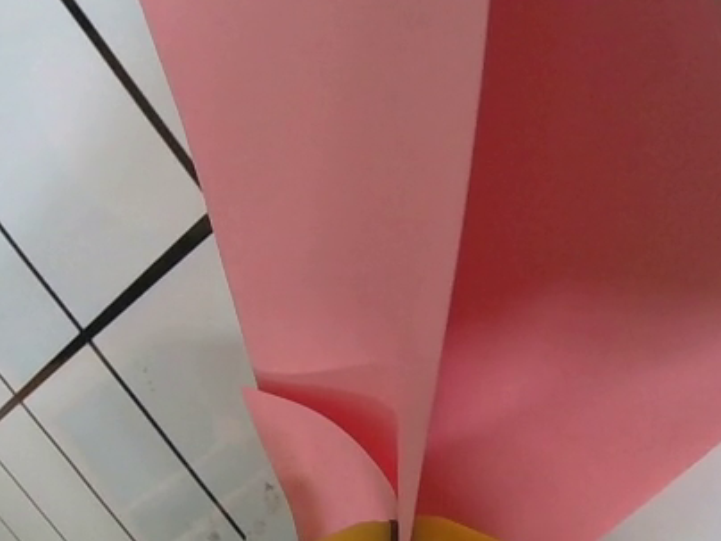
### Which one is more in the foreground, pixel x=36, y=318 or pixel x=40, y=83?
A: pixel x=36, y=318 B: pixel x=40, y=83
B: pixel x=40, y=83

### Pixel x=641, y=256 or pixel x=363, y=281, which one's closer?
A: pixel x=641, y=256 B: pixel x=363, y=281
A: pixel x=641, y=256

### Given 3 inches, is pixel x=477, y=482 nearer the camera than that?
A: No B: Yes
A: No

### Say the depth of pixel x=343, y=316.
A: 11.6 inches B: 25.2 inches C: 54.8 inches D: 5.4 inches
D: 5.4 inches

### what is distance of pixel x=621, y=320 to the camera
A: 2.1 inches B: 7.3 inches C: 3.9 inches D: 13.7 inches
C: 3.9 inches

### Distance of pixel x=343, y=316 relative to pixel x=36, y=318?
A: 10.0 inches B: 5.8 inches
B: 5.8 inches

